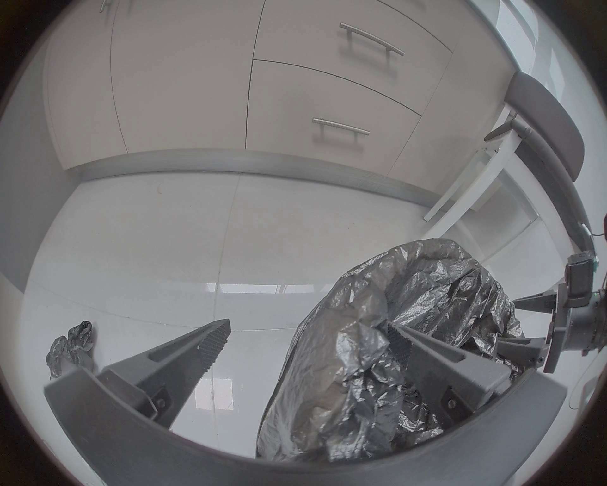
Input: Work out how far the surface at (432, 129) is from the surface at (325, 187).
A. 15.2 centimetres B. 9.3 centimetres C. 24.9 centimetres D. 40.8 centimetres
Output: D. 40.8 centimetres
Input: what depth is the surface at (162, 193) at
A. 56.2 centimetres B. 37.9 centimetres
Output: B. 37.9 centimetres
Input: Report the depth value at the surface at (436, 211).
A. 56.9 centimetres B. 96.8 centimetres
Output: A. 56.9 centimetres
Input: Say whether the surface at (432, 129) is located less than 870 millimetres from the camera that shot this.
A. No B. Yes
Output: B. Yes
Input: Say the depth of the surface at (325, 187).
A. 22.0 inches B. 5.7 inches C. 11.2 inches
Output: A. 22.0 inches
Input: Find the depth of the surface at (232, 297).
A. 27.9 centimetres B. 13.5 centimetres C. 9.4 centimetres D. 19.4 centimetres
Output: A. 27.9 centimetres
